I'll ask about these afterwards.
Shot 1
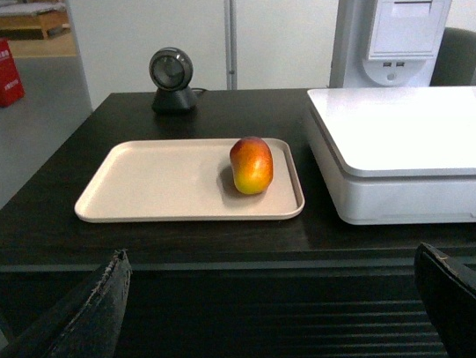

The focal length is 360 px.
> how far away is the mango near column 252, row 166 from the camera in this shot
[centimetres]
47.1
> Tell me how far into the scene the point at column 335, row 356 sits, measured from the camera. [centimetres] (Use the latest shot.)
47.3
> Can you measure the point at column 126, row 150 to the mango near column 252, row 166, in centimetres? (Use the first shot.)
26.1
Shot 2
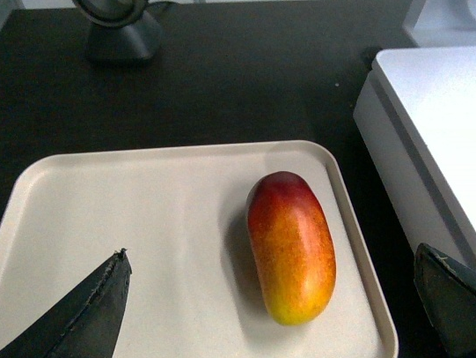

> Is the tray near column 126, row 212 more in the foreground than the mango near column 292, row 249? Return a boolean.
false
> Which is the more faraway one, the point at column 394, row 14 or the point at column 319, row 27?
point at column 319, row 27
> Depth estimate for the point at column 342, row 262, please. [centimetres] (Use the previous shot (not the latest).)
40.1
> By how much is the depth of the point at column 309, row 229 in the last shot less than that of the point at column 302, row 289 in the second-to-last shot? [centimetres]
17.0
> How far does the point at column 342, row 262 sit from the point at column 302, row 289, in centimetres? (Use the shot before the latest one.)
5.6
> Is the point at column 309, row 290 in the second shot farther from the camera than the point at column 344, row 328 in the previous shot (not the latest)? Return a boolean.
false
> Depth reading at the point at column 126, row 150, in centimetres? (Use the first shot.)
61.8
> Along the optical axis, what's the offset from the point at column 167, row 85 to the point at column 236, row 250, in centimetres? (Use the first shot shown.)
-34.3
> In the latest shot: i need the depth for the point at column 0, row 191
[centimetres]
33.8
